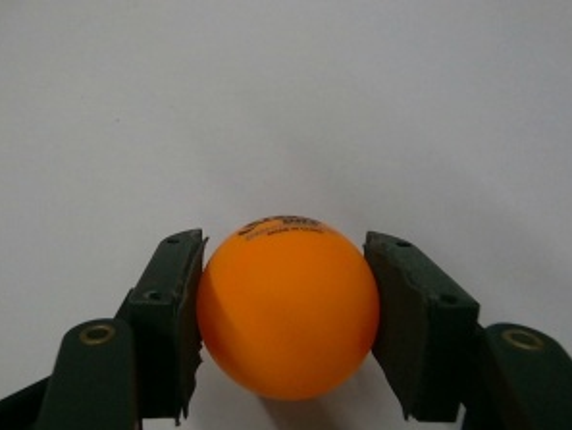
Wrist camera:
The width of the orange ball located at [286, 294] is 1.4 in.
